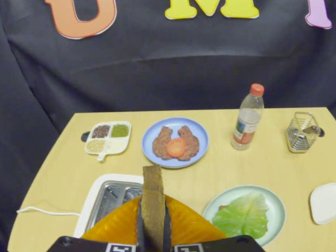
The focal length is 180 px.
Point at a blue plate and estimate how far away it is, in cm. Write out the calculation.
Position in the image: (150, 137)
Edge pixels: (141, 142), (209, 142)
Size in pixels = 209 - 141 = 68 px
Real size ≈ 21.0 cm
Depth = focal length * real size / size in pixels = 180 * 21.0 / 68 = 55.6 cm
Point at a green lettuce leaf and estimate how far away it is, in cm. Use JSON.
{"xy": [243, 215], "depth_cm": 30.5}
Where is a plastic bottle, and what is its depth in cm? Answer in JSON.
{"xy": [247, 118], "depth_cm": 41.6}
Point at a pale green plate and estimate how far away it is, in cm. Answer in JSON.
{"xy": [277, 209], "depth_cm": 29.8}
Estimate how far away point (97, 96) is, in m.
0.82
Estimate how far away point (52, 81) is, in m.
0.77
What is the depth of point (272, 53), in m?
0.57
